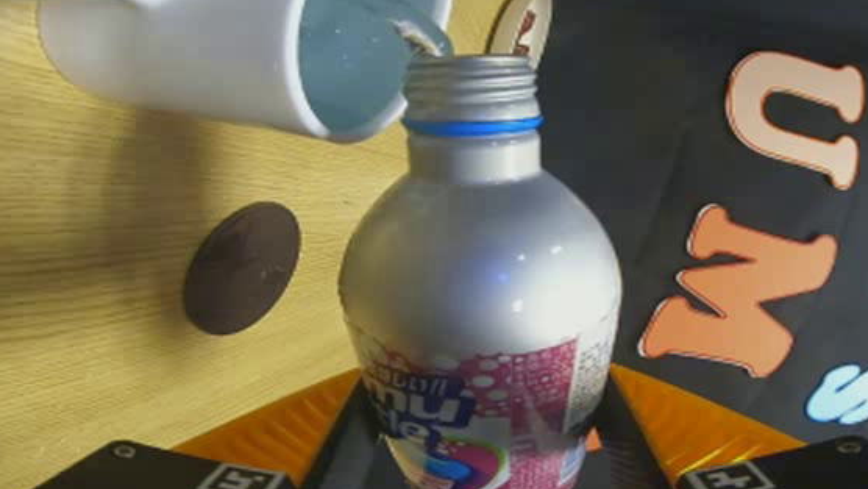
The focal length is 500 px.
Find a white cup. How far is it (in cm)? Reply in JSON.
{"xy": [211, 13], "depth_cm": 8.5}
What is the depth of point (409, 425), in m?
0.111
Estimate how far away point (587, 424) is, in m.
0.123
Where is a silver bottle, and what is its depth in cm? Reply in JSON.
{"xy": [481, 281], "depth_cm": 9.5}
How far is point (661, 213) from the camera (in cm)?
77.3
